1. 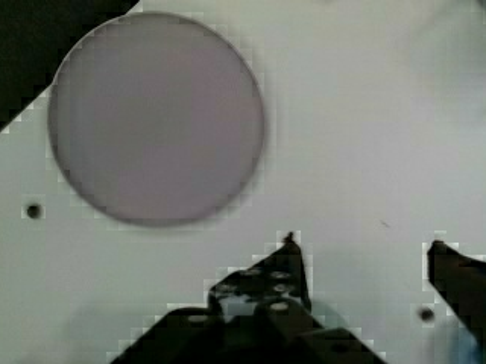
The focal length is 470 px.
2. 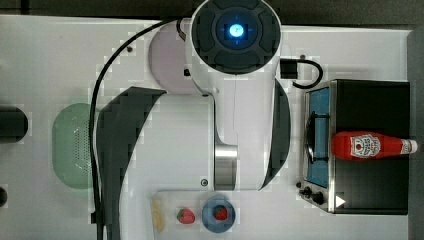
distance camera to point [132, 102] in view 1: 16.9 inches.
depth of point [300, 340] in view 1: 3.4 inches.
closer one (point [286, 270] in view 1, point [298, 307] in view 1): Point [298, 307] in view 1.
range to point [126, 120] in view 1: 16.9 inches.
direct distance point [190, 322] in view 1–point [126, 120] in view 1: 13.8 inches.
